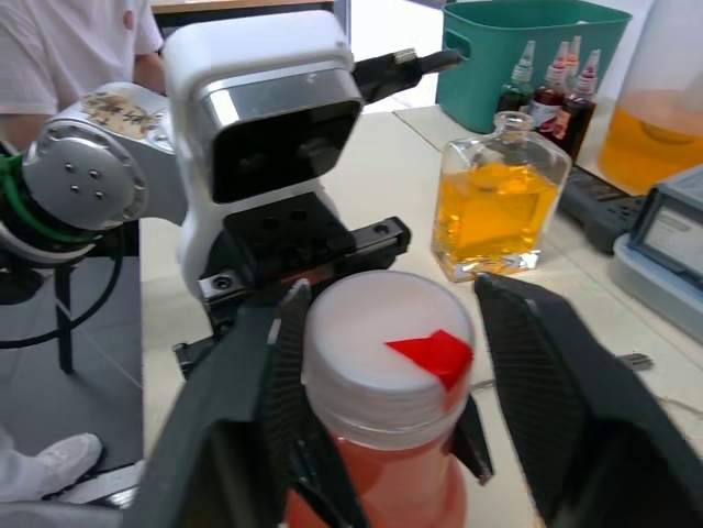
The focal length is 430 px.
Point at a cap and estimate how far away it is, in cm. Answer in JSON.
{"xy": [385, 353], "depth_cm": 9.2}
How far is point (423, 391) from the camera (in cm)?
8.5
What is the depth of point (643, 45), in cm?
45.9
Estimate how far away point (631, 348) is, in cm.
33.6
